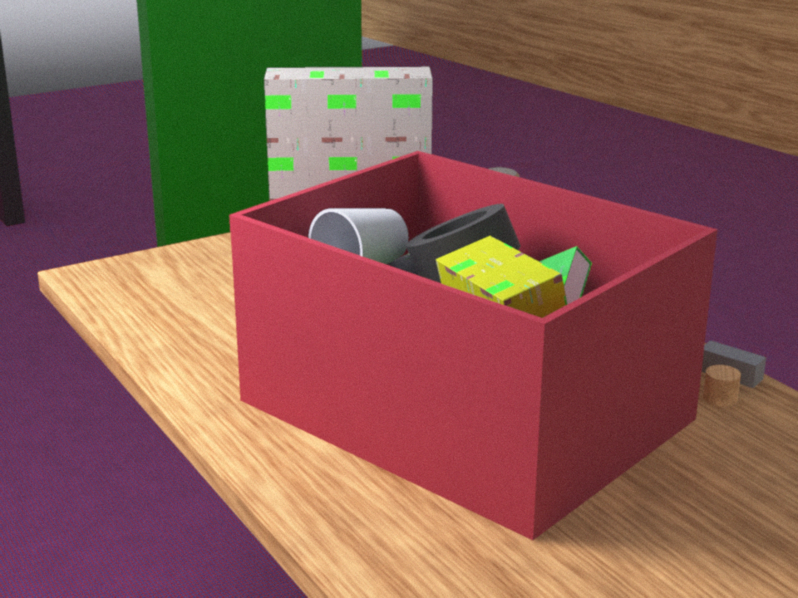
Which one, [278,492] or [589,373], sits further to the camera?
[278,492]

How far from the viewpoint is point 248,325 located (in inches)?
52.22

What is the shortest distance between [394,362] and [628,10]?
14.371 ft

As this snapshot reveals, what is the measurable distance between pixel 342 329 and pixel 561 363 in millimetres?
243

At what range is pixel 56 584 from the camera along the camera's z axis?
2.345 m

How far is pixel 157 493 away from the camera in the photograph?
2.628 m

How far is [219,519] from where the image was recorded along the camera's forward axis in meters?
2.541

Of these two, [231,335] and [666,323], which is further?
[231,335]

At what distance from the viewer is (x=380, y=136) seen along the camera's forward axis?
59.56 inches

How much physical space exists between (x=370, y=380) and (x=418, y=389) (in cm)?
6.4

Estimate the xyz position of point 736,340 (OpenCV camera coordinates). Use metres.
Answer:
(0.899, 0.112, 3.305)

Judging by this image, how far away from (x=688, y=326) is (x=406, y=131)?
17.49 inches

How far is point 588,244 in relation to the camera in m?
1.355

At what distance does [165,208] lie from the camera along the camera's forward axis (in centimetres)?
304.3

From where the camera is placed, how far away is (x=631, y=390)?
1.205 meters

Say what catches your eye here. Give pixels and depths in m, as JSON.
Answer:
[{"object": "block", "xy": [736, 360], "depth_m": 1.409}]

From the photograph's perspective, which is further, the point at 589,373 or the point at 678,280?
the point at 678,280

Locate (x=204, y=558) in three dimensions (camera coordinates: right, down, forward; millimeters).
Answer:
(-379, 507, 2419)
